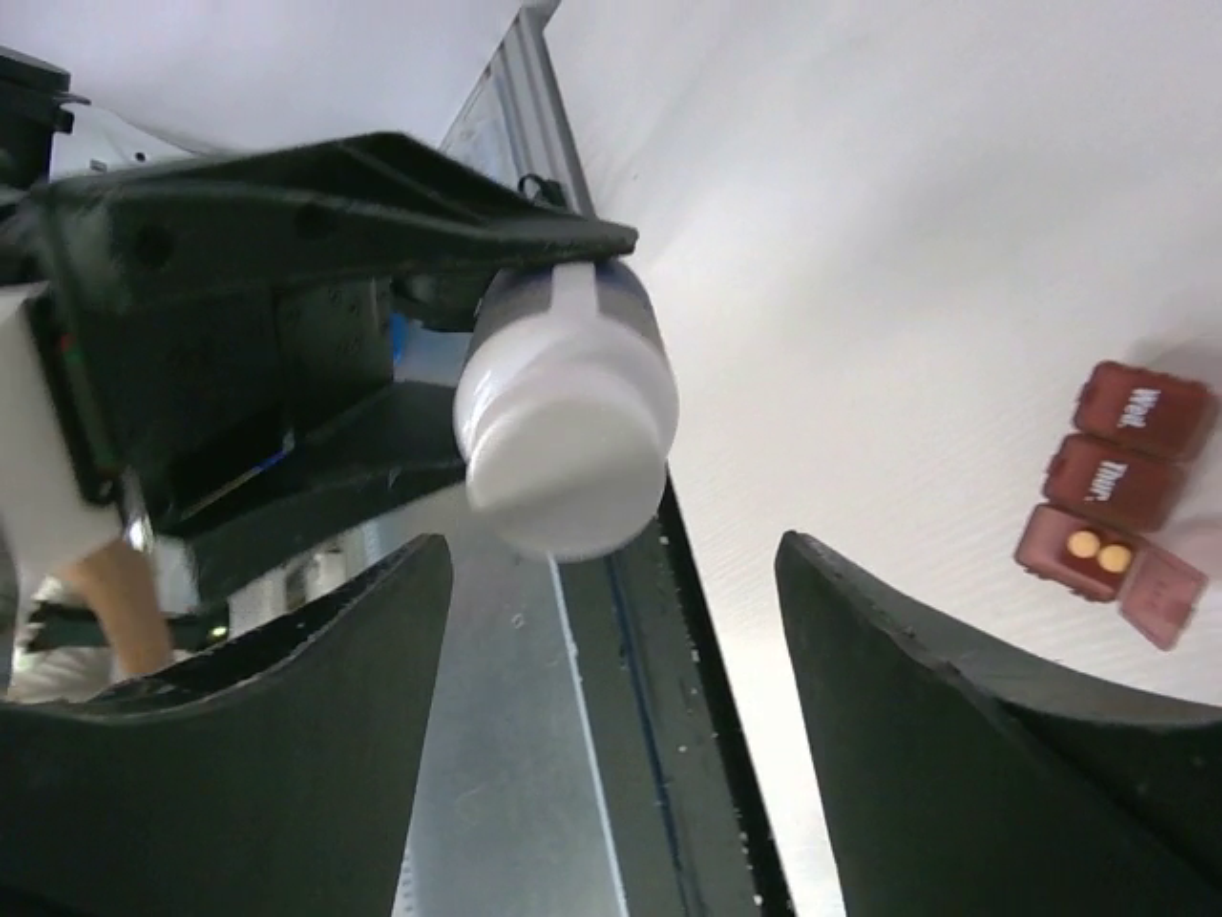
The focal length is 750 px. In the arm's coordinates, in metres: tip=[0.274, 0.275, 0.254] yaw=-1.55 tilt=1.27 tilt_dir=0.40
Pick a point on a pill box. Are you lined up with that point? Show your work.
Pill box: at (1127, 488)
Where the gripper would land if lowered vertically: (626, 548)
Error right in the image: about 0.032 m
Error up in the image: about 0.031 m
Image right, in the arm's axes = (cos(yaw), sin(yaw)) = (cos(-1.55), sin(-1.55)) = (0.021, -1.000)
Image up, in the arm's axes = (-sin(yaw), cos(yaw)) = (1.000, 0.021)
Move = error right * image right + error up * image up = 0.032 * (0.021, -1.000) + 0.031 * (1.000, 0.021) = (0.032, -0.031) m
New position = tip + move = (0.274, 0.275) + (0.032, -0.031) = (0.306, 0.244) m
Length of the move = sqrt(0.032^2 + (-0.031)^2) = 0.045 m
Lined up (within 0.02 m)? 0.045 >= 0.02, so no
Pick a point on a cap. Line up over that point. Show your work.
Cap: at (566, 463)
Where the gripper would land if lowered vertically: (626, 548)
Error right in the image: about 0.001 m
Error up in the image: about 0.016 m
Image right, in the arm's axes = (cos(yaw), sin(yaw)) = (cos(-1.55), sin(-1.55)) = (0.021, -1.000)
Image up, in the arm's axes = (-sin(yaw), cos(yaw)) = (1.000, 0.021)
Move = error right * image right + error up * image up = 0.001 * (0.021, -1.000) + 0.016 * (1.000, 0.021) = (0.016, -0.001) m
New position = tip + move = (0.274, 0.275) + (0.016, -0.001) = (0.290, 0.274) m
Length of the move = sqrt(0.016^2 + (-0.001)^2) = 0.016 m
Lined up before moving (within 0.02 m)? 0.016 < 0.02, so yes
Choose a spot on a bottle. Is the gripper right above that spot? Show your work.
Bottle: at (566, 402)
Where the gripper would land if lowered vertically: (626, 548)
Error right in the image: about 0.009 m (measured parallel to the ground, though from here the point appears left of the landing spot)
Error up in the image: about 0.026 m
Image right, in the arm's axes = (cos(yaw), sin(yaw)) = (cos(-1.55), sin(-1.55)) = (0.021, -1.000)
Image up, in the arm's axes = (-sin(yaw), cos(yaw)) = (1.000, 0.021)
Move = error right * image right + error up * image up = 0.009 * (0.021, -1.000) + 0.026 * (1.000, 0.021) = (0.026, -0.008) m
New position = tip + move = (0.274, 0.275) + (0.026, -0.008) = (0.300, 0.267) m
Length of the move = sqrt(0.026^2 + (-0.008)^2) = 0.027 m
Lined up (within 0.02 m)? 0.027 >= 0.02, so no
